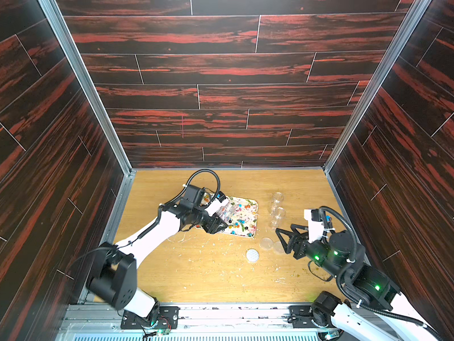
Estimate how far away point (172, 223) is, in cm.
57.2
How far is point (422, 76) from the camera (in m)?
0.670
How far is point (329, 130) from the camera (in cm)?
105.7
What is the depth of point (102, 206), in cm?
99.9
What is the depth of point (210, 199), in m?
0.722
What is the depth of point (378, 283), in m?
0.461
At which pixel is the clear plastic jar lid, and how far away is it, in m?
(266, 243), 0.934 m
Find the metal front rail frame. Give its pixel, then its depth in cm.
(199, 321), 75.0 cm
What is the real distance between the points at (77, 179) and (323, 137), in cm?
116.4
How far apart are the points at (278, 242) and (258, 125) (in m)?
0.561
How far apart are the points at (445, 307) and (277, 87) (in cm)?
92.3
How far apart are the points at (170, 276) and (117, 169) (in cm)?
68.3
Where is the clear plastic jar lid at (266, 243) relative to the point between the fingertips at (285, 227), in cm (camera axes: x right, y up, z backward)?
0.0, -12.1, -26.7
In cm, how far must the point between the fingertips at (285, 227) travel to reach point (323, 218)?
15.7
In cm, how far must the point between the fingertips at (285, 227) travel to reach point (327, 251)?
18.0
